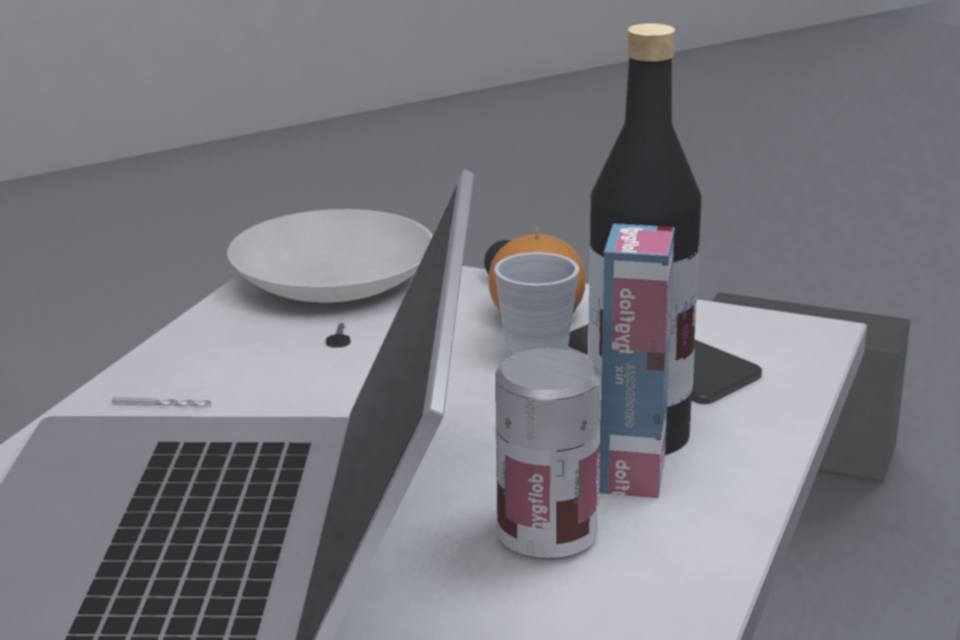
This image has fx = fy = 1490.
Not the length, the width: how wide is the can? Approx. 6.4 centimetres.
What distance is the cup from the camera at? Approx. 114.9 centimetres.
